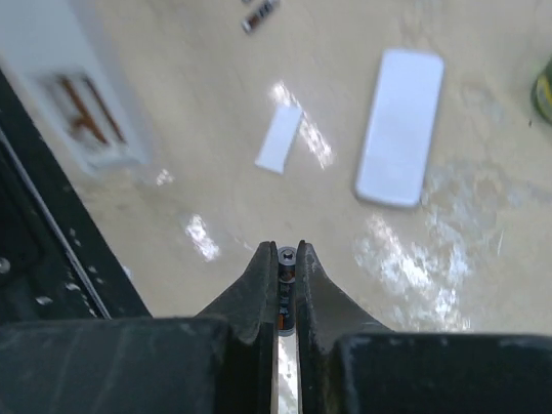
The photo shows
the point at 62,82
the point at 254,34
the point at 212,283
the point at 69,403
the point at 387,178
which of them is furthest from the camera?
the point at 254,34

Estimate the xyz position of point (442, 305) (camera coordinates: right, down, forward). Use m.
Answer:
(0.137, 0.081, 0.324)

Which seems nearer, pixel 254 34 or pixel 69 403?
pixel 69 403

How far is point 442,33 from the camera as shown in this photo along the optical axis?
35.2cm

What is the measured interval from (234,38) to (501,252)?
0.998ft

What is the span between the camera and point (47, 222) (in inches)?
15.15

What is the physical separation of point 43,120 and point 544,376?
0.454 m

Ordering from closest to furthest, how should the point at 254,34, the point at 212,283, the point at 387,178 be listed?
the point at 387,178 < the point at 212,283 < the point at 254,34

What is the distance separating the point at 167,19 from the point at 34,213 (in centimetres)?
22.3

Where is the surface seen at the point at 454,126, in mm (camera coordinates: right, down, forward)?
(154, -70, 341)

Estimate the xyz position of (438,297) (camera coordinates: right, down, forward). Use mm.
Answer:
(134, 74, 325)

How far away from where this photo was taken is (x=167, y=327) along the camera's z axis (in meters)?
0.035

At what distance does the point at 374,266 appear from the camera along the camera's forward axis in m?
0.336

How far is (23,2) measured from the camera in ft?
0.462

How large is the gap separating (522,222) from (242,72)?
278mm

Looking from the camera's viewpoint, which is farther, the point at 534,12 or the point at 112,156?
the point at 534,12

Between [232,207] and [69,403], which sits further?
[232,207]

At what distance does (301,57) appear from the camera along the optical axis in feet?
1.207

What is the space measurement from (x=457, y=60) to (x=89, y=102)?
308 millimetres

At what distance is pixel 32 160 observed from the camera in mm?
398

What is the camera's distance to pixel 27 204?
0.384 meters

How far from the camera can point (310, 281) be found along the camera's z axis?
10.2cm

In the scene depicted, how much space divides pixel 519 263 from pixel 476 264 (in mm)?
34
